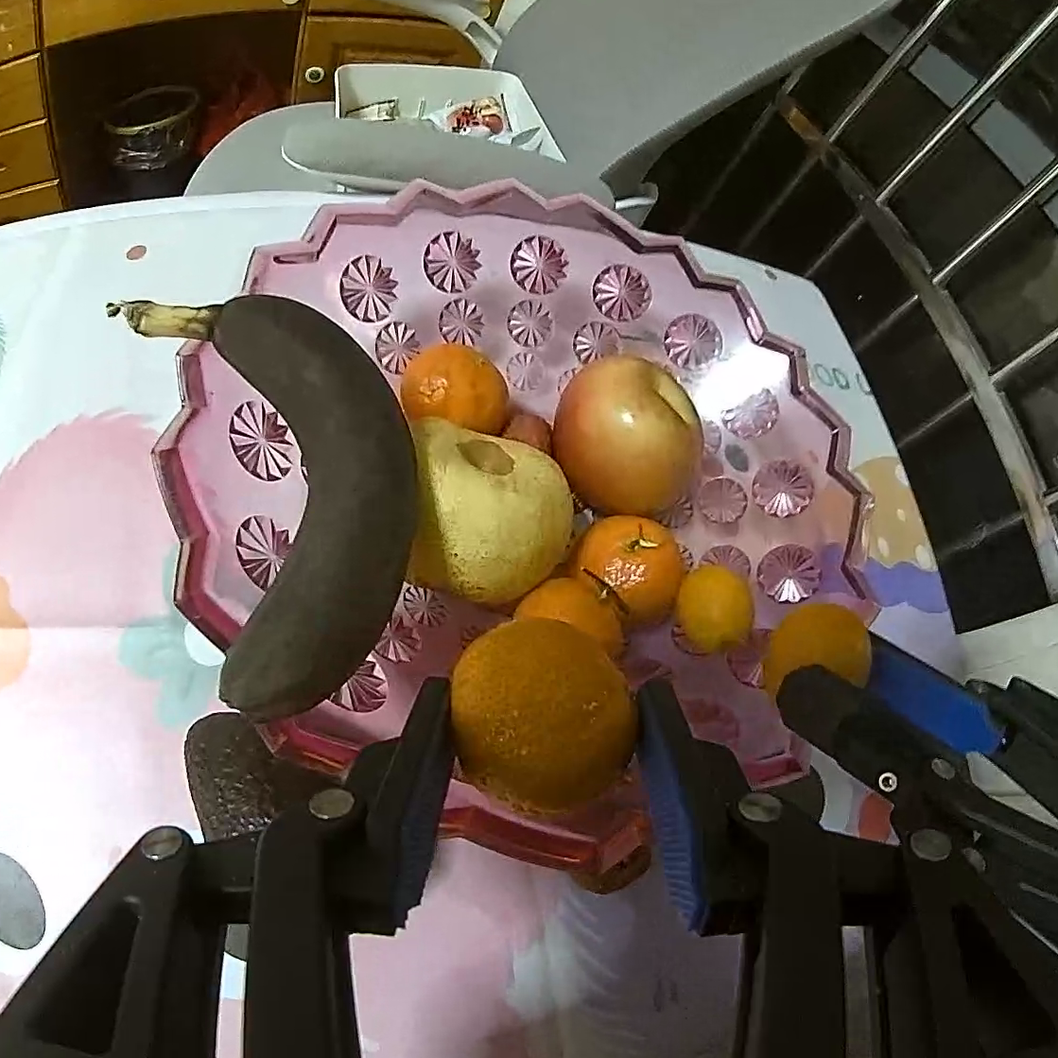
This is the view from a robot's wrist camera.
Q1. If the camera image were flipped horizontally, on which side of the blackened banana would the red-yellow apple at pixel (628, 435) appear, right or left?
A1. left

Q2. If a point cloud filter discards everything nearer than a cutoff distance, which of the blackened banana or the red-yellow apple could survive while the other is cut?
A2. the red-yellow apple

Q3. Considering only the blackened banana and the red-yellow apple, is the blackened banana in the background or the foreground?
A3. the foreground

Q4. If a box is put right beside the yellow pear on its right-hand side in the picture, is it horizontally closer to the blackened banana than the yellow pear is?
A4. no

